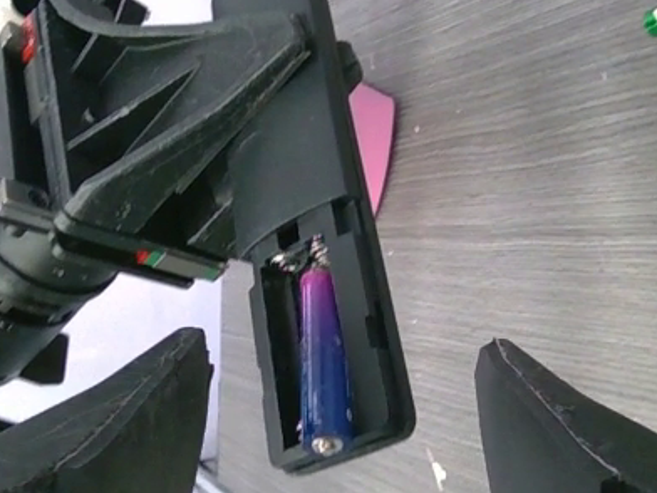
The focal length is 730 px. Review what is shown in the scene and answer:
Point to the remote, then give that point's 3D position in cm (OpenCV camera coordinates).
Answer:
[312,188], at (-0.4, -1.4, 17.2)

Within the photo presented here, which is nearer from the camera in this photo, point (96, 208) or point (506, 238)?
point (96, 208)

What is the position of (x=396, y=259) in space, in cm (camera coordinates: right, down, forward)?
(4.0, 0.8, 42.2)

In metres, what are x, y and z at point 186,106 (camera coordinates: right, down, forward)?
(-0.039, -0.038, 0.202)

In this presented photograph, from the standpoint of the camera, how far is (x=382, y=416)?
0.15 meters

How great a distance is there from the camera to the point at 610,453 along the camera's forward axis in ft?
0.28

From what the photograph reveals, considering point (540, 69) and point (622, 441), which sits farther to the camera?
point (540, 69)

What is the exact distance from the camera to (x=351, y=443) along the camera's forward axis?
0.490ft

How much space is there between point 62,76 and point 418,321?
0.772 feet

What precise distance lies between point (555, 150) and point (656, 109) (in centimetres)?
5.2

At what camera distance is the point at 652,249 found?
0.896ft

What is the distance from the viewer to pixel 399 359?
0.505ft

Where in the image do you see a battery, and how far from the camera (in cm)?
[320,354], 15.5 cm

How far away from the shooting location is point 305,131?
0.18 metres

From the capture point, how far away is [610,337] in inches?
11.35

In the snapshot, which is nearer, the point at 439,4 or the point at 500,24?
the point at 500,24

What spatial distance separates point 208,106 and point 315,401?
83 millimetres

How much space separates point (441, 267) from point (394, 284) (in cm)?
4.6

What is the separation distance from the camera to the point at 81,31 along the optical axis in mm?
246
